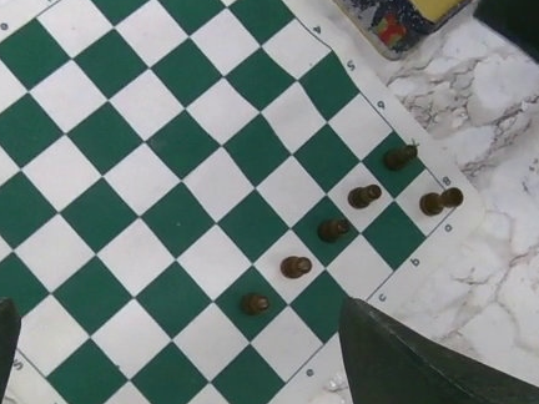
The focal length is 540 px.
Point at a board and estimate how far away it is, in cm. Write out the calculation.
Location: (94, 170)
Endpoints: (2, 10), (333, 372)
Size in pixels = sqrt((333 - 2)^2 + (372 - 10)^2) = 491 px
Physical size: about 33.1 cm
Distance = focal length * physical size / size in pixels = 540 * 33.1 / 491 = 36.4 cm
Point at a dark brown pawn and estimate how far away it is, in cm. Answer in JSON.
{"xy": [364, 195], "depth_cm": 36.5}
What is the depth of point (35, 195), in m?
0.35
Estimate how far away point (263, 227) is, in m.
0.37
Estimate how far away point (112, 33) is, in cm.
37.0
